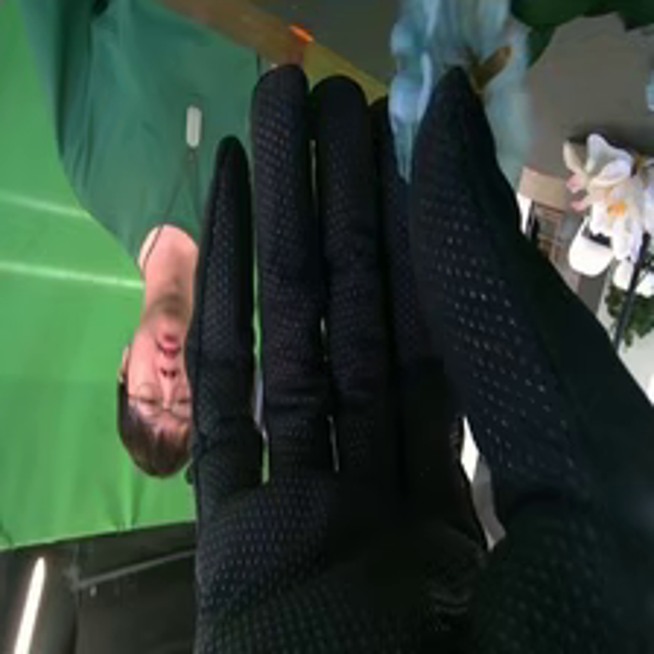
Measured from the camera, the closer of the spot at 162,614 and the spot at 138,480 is the spot at 138,480.
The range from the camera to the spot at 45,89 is 614mm.
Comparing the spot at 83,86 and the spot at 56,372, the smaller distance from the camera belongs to the spot at 83,86.
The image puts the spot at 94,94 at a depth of 636mm.
